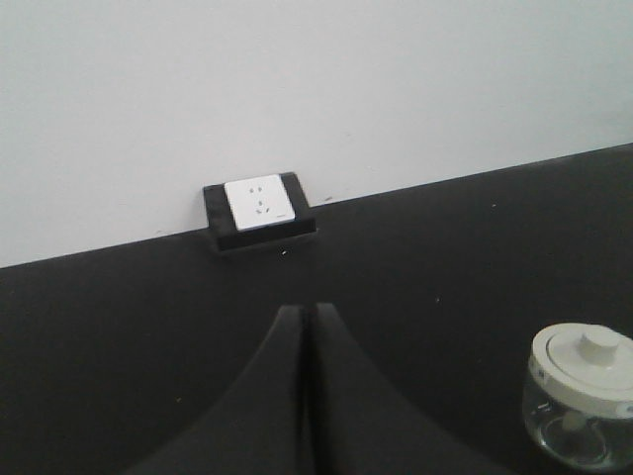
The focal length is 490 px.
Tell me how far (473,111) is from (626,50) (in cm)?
33.2

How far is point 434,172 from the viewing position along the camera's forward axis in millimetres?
867

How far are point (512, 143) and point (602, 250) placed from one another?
326 millimetres

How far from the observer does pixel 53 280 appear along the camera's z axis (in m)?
0.647

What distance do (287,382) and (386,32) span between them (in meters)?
0.730

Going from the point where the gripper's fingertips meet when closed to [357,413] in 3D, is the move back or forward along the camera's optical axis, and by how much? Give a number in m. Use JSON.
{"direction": "back", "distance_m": 0.049}

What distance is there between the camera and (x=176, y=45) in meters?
0.646

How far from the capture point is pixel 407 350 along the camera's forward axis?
482mm

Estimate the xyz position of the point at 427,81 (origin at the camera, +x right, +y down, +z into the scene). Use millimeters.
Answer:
(200, -224, 789)

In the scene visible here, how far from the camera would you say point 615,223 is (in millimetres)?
694

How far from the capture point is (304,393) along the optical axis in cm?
10.4

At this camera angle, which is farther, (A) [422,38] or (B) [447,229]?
(A) [422,38]

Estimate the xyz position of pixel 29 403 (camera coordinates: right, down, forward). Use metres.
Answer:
(-0.256, 0.171, 0.452)

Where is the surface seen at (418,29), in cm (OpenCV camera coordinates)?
(17.5, -29.2, 74.5)

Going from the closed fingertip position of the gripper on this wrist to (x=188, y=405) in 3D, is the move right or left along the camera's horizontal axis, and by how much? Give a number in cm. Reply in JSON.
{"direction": "left", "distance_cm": 10.5}

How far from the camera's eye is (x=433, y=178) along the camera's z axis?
0.872 metres

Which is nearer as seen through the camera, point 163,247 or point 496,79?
point 163,247

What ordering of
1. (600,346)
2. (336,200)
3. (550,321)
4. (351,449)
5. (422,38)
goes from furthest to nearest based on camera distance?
(336,200)
(422,38)
(550,321)
(600,346)
(351,449)

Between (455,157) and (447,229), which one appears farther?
(455,157)

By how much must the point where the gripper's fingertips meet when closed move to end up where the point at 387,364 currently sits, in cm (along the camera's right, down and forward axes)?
(7.9, 11.0, 34.6)

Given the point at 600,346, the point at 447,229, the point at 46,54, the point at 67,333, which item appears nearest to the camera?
the point at 600,346

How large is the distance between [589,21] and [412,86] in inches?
13.73

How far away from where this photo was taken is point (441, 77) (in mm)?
795

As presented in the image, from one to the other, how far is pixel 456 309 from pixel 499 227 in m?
0.220

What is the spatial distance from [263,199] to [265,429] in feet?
2.154

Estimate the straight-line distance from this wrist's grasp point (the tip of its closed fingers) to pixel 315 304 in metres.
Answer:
0.448

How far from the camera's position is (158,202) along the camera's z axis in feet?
2.379
